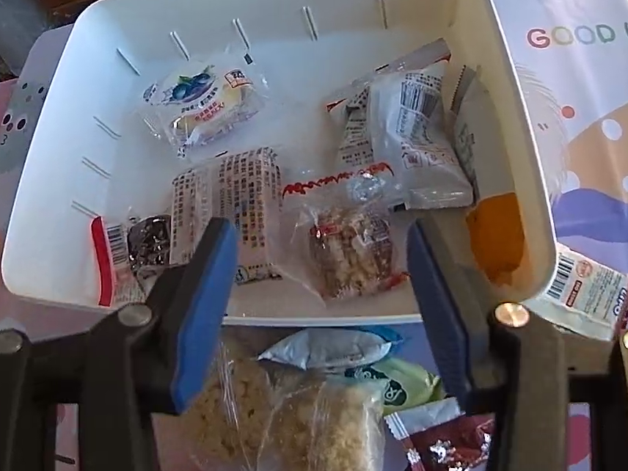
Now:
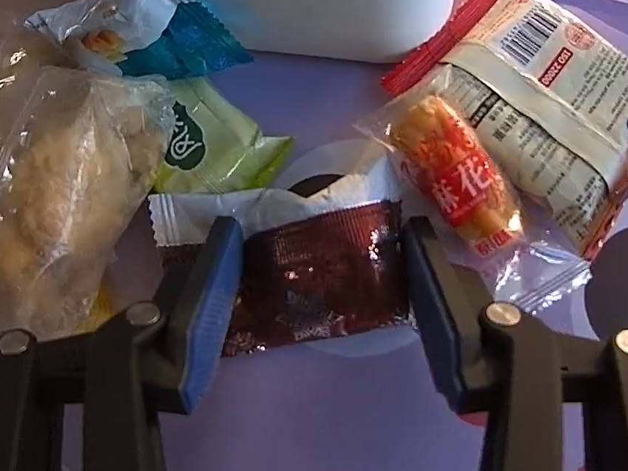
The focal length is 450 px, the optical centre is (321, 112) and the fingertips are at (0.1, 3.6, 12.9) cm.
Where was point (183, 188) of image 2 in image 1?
[399, 410]
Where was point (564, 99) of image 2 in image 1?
[580, 310]
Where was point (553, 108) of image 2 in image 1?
[575, 318]
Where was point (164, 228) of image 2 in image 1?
[399, 431]
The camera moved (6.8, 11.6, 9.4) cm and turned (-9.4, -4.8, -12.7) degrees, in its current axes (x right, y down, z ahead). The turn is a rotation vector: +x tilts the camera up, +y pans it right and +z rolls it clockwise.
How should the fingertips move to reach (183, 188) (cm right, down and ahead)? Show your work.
In image 1: (399, 410)
Lens distortion: noticeable, but triangulation still works here
Without the rotation = (399, 410) rotated by (9.4, 4.8, 12.7) degrees = (374, 329)
Parallax in x = 374 − 183 = 191 px
Pixels from centre = 374 − 321 = 53 px
Depth = (focal length × move right − pixels from centre × move ahead) / parallax = (450 × 6.8 − 53 × 9.4) / 191 = (3060 − 498.2) / 191 = 2561.8 / 191 = 13.4 cm
Right of the camera ≈ -4.3 cm
Down from the camera ≈ 2.4 cm
Offset = (right, down, depth) − fingertips = (-4.3, 2.4, 13.4) − (0.1, 3.6, 12.9) = (-4.4, -1.2, 0.5) cm
Between the fingers? maybe
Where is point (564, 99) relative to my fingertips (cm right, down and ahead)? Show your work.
In image 1: (580, 310)
Lens distortion: too large to triangulate
Depth by eye ≈ 12.2 cm
Right of the camera ≈ 7.4 cm
Down from the camera ≈ -0.4 cm
Offset = (right, down, depth) − fingertips = (7.4, -0.4, 12.2) − (0.1, 3.6, 12.9) = (7.3, -4.0, -0.7) cm
Between the fingers? no
